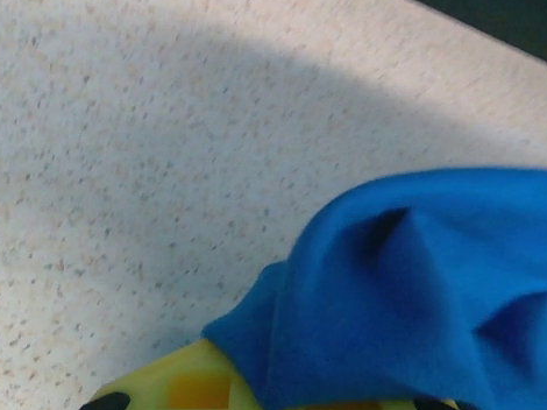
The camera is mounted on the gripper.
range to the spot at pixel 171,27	0.309 metres
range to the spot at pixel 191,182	0.276 metres
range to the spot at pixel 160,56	0.296 metres
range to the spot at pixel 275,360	0.074 metres
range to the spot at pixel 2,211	0.223 metres
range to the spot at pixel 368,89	0.379 metres
